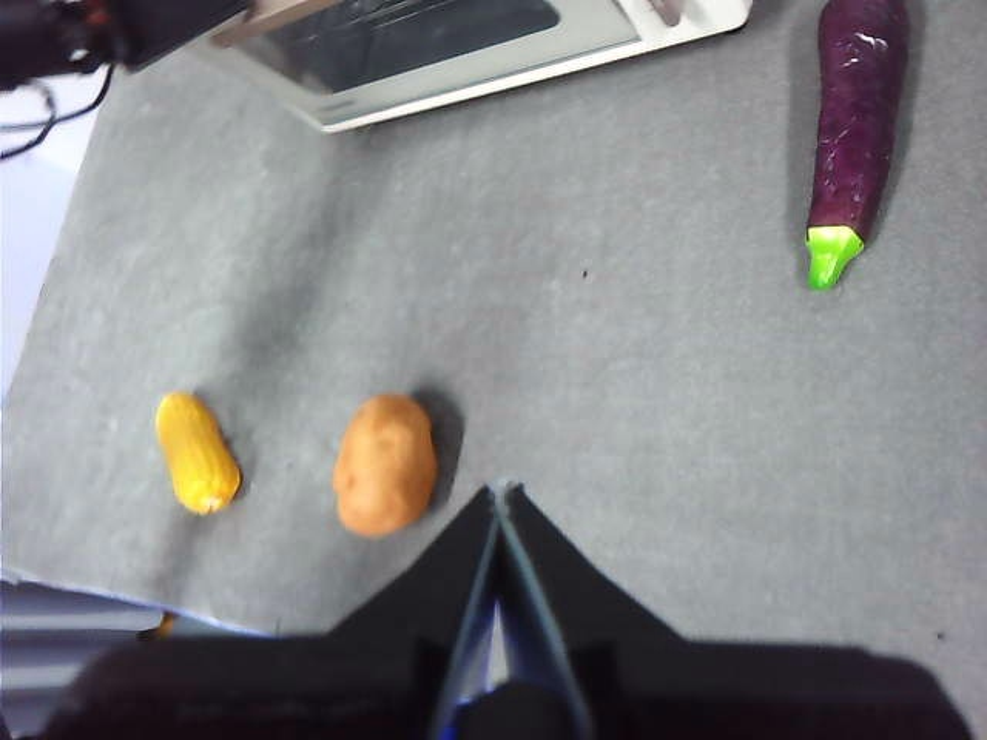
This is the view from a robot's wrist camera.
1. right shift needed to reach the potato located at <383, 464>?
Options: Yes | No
No
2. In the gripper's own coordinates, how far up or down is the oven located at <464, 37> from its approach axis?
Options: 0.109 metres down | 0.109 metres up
0.109 metres up
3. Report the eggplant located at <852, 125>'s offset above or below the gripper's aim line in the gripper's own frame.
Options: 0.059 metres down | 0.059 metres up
0.059 metres up
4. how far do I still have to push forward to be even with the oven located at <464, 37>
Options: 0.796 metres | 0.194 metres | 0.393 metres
0.393 metres
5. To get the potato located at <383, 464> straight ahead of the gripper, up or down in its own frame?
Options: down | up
down
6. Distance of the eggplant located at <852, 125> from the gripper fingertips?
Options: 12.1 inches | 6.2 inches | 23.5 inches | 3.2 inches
12.1 inches
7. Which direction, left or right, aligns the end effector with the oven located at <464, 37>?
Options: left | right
left
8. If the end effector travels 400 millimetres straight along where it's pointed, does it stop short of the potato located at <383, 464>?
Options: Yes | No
No
